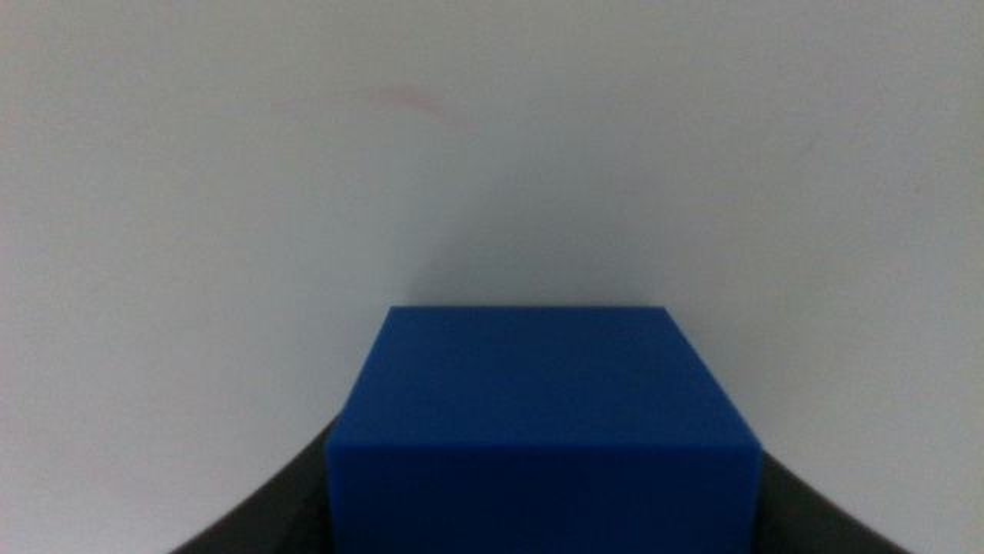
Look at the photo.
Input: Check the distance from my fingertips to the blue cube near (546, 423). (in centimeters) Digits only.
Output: 3.4
